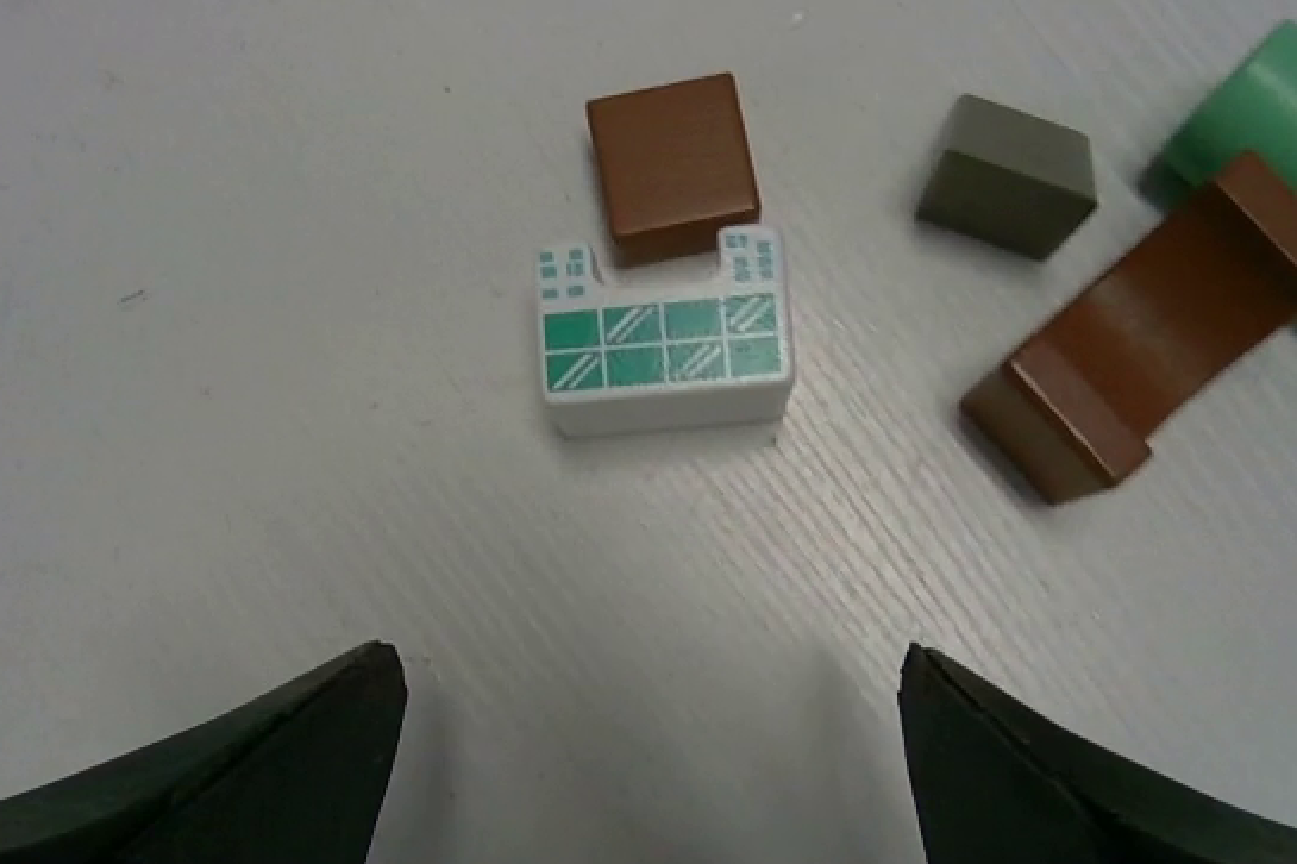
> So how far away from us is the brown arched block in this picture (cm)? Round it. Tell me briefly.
Maybe 17 cm.
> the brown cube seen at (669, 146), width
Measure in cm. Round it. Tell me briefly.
I'd say 3 cm.
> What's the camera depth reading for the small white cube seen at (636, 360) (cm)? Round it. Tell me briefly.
The small white cube seen at (636, 360) sits about 16 cm away.
